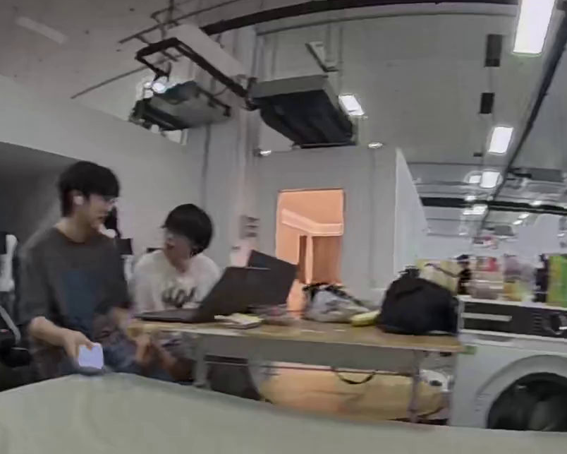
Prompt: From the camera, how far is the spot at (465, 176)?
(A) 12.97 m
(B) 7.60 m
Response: B

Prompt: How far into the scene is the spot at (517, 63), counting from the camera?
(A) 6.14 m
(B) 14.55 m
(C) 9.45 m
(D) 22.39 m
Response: A

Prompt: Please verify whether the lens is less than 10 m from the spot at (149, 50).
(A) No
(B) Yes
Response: B

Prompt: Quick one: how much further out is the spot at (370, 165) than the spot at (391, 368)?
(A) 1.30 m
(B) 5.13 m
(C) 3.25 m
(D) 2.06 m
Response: B

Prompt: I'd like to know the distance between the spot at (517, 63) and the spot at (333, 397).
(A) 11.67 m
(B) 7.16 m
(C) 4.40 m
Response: B

